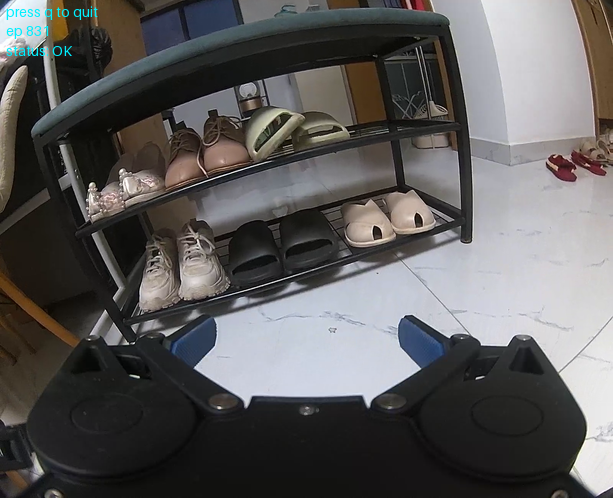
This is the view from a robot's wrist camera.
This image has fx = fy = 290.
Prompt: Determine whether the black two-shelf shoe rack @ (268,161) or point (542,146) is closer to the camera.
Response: the black two-shelf shoe rack @ (268,161)

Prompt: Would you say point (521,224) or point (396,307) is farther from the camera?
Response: point (521,224)

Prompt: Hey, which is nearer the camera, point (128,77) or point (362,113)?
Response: point (128,77)

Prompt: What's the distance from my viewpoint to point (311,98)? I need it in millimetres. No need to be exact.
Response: around 2586 millimetres

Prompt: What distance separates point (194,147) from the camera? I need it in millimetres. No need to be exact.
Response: around 520 millimetres

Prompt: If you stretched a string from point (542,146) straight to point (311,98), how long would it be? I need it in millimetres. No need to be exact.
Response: around 2207 millimetres

